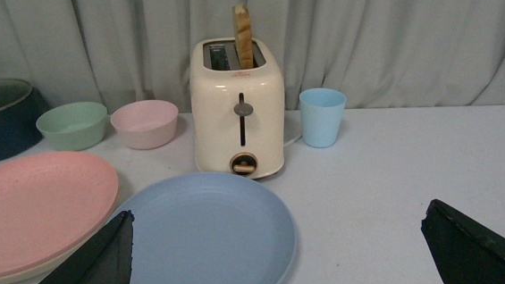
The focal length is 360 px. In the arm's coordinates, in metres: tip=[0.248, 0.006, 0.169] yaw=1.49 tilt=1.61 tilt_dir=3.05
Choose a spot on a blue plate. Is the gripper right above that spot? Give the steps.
Blue plate: pixel (204, 245)
Where the gripper would land: below the picture
Offset right in the picture ≈ -0.053 m
Offset up in the picture ≈ 0.237 m
Picture right, in the arm's axes = (cos(yaw), sin(yaw)) = (cos(1.49), sin(1.49)) = (0.081, 0.997)
Picture up, in the arm's axes = (-sin(yaw), cos(yaw)) = (-0.997, 0.081)
Move = offset right · picture right + offset up · picture up = -0.053 · (0.081, 0.997) + 0.237 · (-0.997, 0.081) = (-0.241, -0.034) m
Goal = tip + move = (0.248, 0.006) + (-0.241, -0.034) = (0.007, -0.028) m
Distance to move = √((-0.241)² + (-0.034)²) = 0.243 m
Lined up (within 0.02 m)? 0.243 ≥ 0.02, so no
